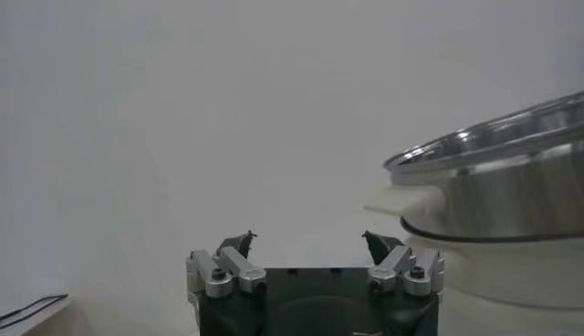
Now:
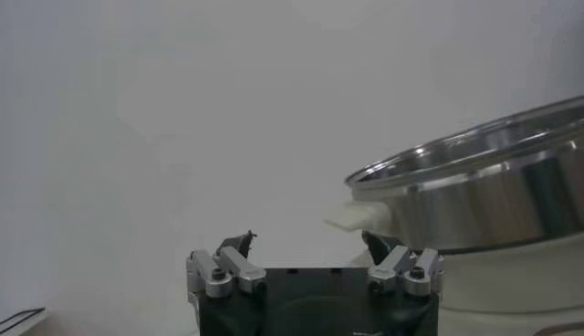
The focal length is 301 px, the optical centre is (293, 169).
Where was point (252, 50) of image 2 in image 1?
[274, 35]
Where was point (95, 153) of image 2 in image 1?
[115, 141]
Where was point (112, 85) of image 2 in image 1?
[133, 71]
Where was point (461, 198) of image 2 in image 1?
[521, 182]
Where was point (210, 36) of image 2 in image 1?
[231, 20]
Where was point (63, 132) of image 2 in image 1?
[84, 119]
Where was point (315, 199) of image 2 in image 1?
[337, 189]
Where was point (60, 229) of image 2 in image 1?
[82, 217]
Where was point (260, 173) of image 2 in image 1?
[281, 163]
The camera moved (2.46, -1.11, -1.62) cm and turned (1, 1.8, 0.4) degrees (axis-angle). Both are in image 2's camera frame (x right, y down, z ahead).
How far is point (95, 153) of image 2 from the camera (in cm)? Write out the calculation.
Match in image 1: (115, 141)
Lens distortion: small
Without the rotation = (115, 141) rotated by (-1, -1.8, -0.4) degrees = (102, 147)
Disparity in x = 102 - 95 = 7 px, too small to triangulate
Depth ≈ 55.9 cm
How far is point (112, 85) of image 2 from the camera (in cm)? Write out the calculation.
Match in image 1: (133, 71)
Lens distortion: small
Without the rotation = (133, 71) rotated by (-1, -1.8, -0.4) degrees = (121, 76)
Disparity in x = 121 - 112 = 9 px, too small to triangulate
Depth ≈ 55.9 cm
